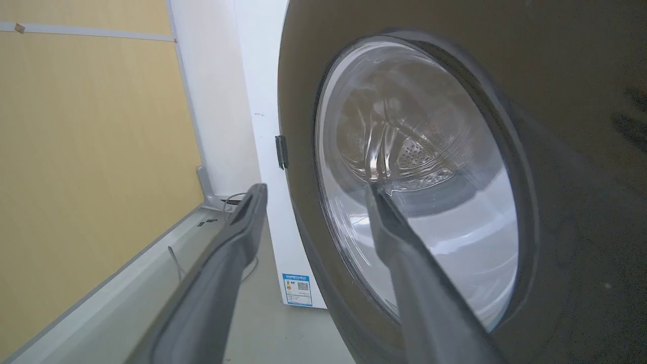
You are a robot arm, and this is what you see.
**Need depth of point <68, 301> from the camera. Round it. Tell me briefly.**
That's 64 centimetres.

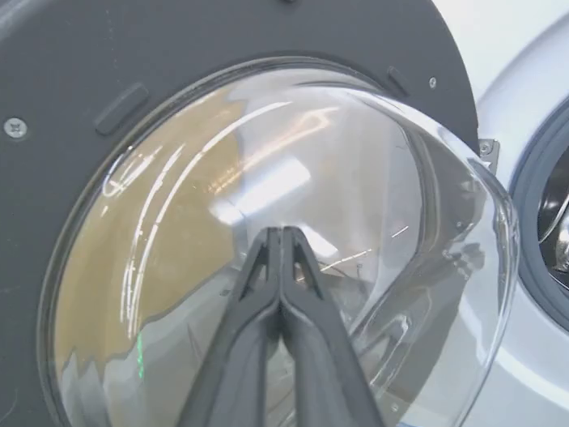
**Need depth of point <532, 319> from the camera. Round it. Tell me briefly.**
That's 45 centimetres.

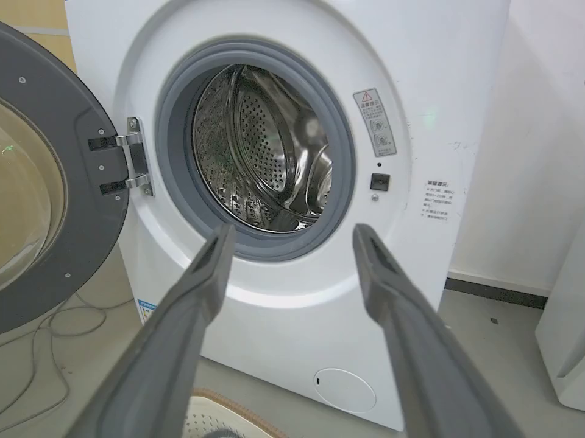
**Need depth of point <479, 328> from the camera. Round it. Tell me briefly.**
That's 78 centimetres.

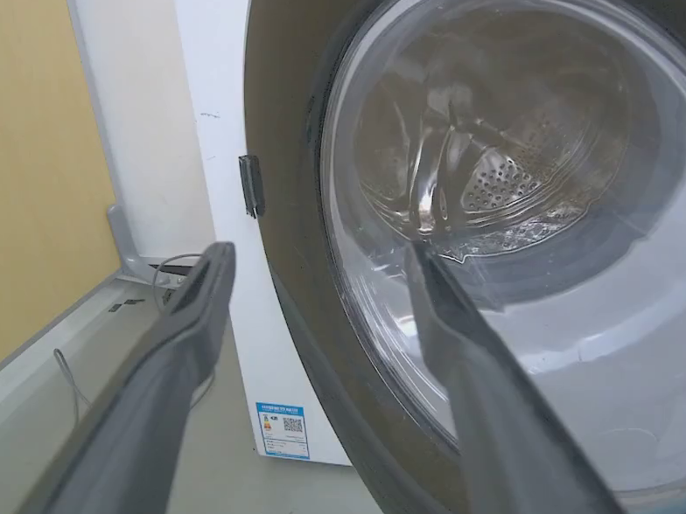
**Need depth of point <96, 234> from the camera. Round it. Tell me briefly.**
That's 101 centimetres.

